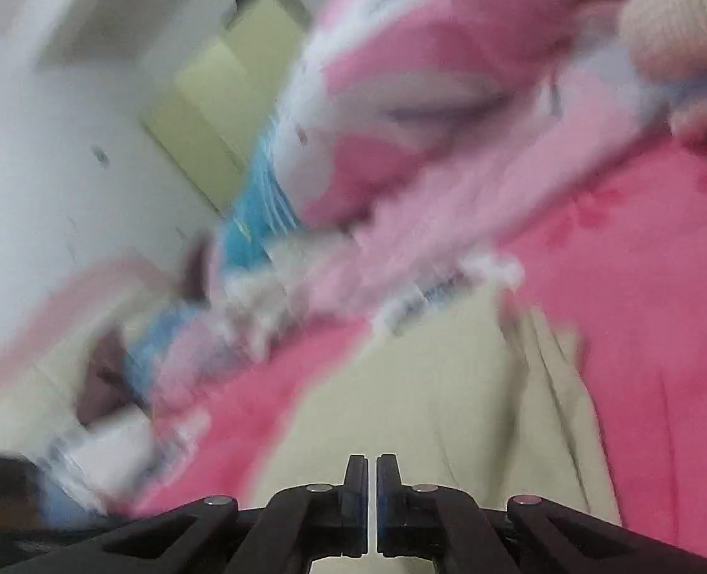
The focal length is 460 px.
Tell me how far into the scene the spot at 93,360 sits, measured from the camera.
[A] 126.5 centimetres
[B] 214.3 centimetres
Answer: A
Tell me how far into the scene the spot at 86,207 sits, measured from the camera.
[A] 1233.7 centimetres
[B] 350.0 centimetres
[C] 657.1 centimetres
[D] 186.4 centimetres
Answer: D
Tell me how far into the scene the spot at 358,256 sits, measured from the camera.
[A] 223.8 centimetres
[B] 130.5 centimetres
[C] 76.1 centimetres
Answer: C
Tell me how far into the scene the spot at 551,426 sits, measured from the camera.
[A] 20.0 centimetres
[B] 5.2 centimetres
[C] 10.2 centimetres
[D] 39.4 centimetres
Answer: A
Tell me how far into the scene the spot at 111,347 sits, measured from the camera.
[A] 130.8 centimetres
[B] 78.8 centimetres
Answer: A
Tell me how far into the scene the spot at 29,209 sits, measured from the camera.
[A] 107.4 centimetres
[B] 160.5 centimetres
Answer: B
